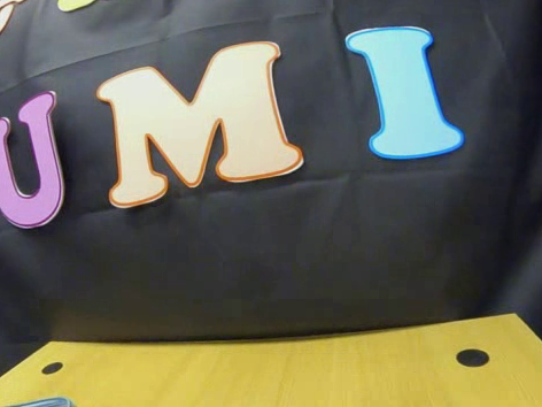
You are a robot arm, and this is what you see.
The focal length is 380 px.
### Relative to the camera, is the point at [388, 398] nearer than the point at [126, 332]? (yes/no)
yes

### Relative to the camera, is the point at [283, 374] nearer than the point at [310, 256]? (yes/no)
yes

### Give me the depth of the point at [272, 354]. Report lengths in m.
Roughly 0.589 meters from the viewpoint.

### More than 0.8 meters between the camera and the point at [202, 348]? (yes/no)
no

### Depth reading at the point at [137, 173]? Report lengths in m.
It's roughly 0.639 meters from the lens.

